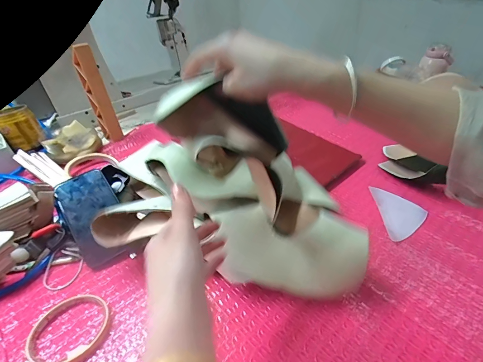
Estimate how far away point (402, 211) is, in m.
0.500
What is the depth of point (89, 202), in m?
0.446
